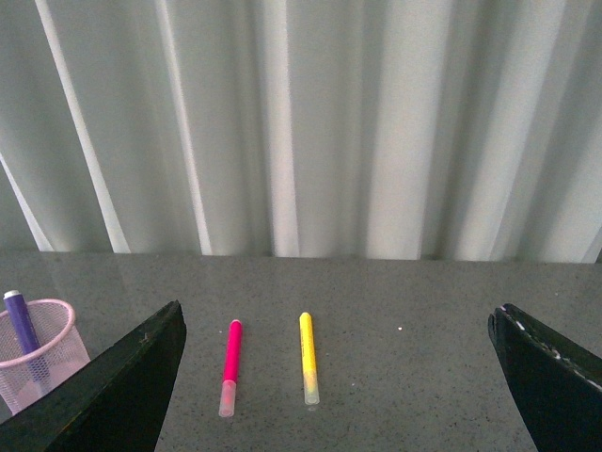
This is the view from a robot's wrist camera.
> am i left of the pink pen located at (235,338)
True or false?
false
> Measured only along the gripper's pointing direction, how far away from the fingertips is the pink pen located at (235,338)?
0.264 meters in the pointing direction.
